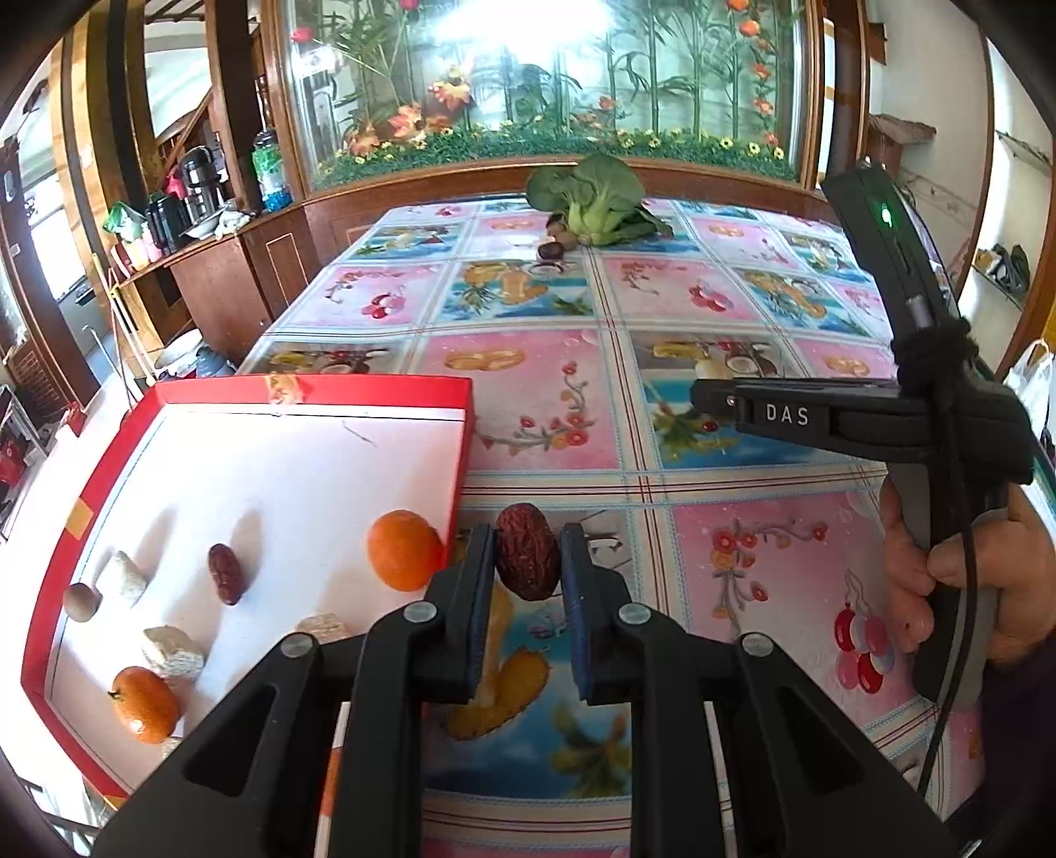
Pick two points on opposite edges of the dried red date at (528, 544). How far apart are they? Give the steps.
True size ≈ 2.9 cm
Edges: (528, 503), (528, 600)
Size in pixels = 600 - 503 = 97 px
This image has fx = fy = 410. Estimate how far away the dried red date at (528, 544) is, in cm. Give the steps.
Depth = focal length · true size / size in pixels = 410 · 2.9 / 97 = 12.3 cm
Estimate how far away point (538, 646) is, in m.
0.140
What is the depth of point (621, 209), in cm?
37.4
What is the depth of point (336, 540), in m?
0.168
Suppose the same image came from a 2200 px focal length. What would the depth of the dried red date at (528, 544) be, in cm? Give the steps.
Depth = focal length · true size / size in pixels = 2200 · 2.9 / 97 = 65.8 cm
